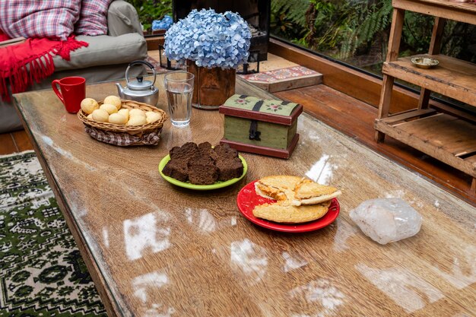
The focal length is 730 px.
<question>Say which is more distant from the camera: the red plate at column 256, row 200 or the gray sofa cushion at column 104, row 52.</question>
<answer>the gray sofa cushion</answer>
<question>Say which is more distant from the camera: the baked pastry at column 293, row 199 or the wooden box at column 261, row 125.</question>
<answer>the wooden box</answer>
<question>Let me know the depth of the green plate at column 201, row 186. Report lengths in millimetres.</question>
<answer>~1506 millimetres</answer>
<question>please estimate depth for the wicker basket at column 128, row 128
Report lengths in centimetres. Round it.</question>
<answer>~167 centimetres</answer>
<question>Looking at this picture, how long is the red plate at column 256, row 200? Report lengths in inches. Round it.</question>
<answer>~8 inches</answer>
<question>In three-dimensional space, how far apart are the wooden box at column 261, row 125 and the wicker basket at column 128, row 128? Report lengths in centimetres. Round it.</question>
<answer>~31 centimetres</answer>
